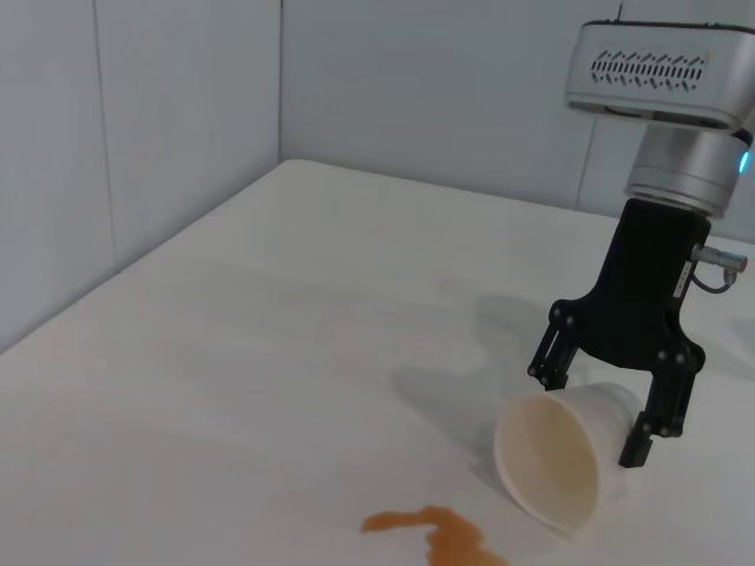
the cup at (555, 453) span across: 3 inches.
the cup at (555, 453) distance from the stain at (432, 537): 4 inches.
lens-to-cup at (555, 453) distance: 17 inches.
